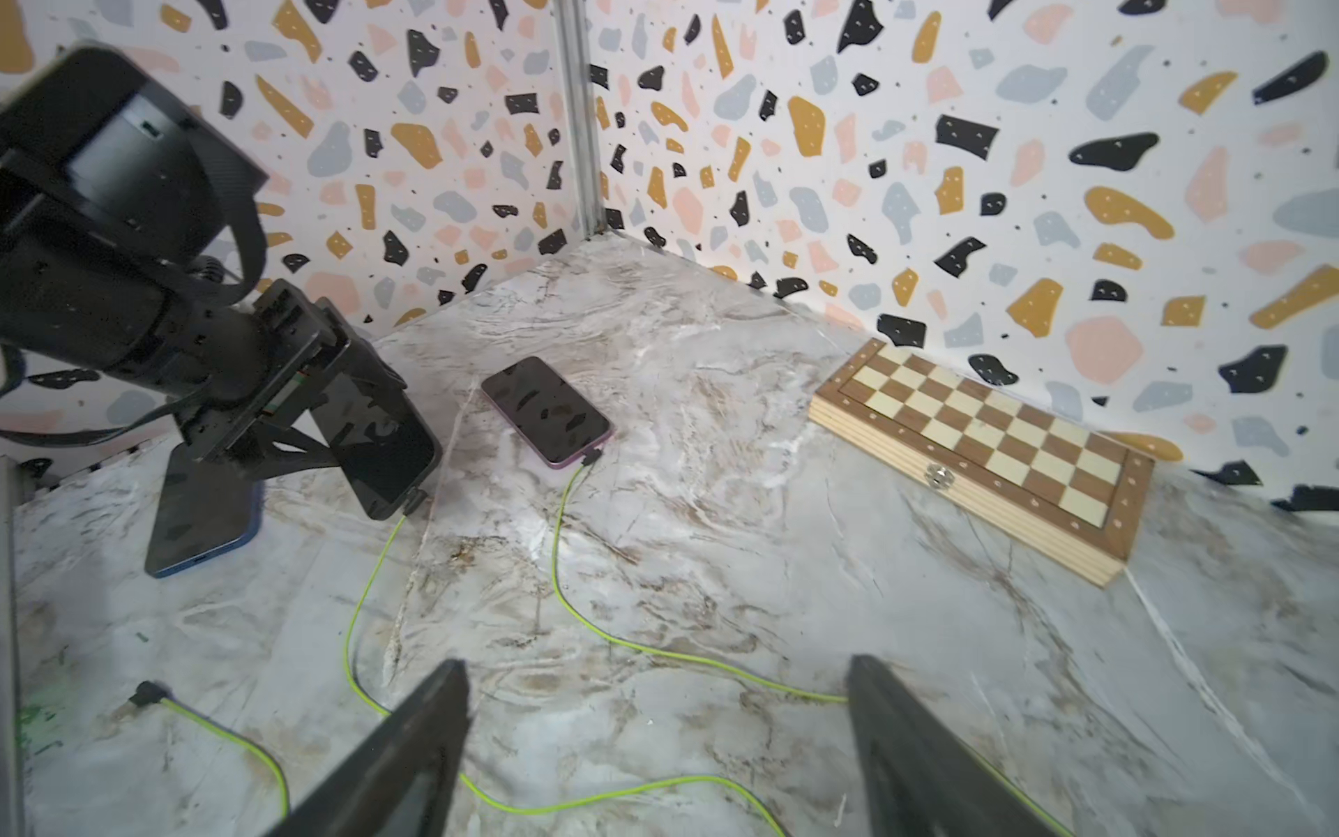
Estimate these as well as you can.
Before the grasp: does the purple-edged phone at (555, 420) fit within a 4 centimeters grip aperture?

no

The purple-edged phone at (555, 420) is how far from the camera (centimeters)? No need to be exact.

Its depth is about 45 centimeters.

